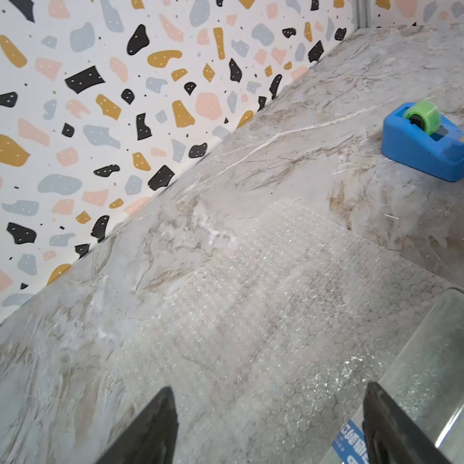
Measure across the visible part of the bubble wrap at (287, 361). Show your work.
True size ≈ 25.0 cm
Edge pixels: (183, 284), (354, 411)
Apparent size = √((354 − 183)² + (411 − 284)²) = 213 px
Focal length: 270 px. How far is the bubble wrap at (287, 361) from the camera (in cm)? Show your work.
Distance from the camera = focal length × true size / apparent size = 270 × 25.0 / 213 = 31.7 cm
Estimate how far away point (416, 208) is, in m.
0.331
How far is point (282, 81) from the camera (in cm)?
67.8
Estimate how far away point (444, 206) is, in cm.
32.0
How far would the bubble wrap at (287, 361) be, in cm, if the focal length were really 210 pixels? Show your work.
Distance from the camera = focal length × true size / apparent size = 210 × 25.0 / 213 = 24.6 cm
